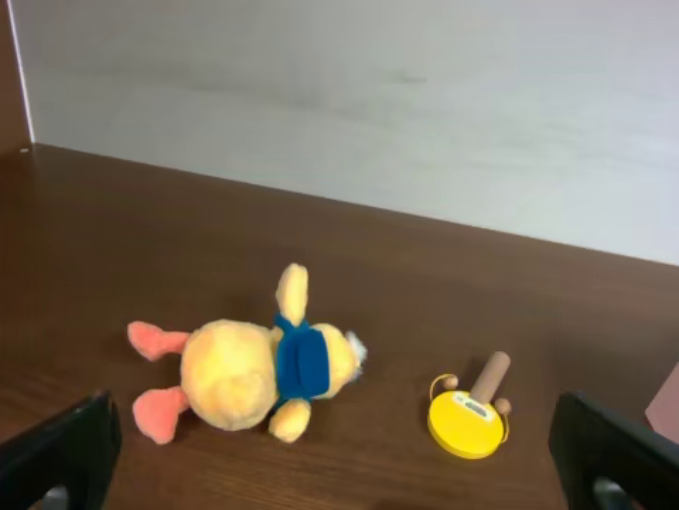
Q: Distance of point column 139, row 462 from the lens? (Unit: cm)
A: about 26.4 cm
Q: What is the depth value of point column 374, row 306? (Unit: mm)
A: about 430 mm
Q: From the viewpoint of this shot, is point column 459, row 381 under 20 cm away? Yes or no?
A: no
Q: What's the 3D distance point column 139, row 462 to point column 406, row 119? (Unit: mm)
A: about 469 mm
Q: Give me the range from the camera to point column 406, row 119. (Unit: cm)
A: about 57.5 cm
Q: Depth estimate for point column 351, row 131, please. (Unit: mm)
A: about 594 mm
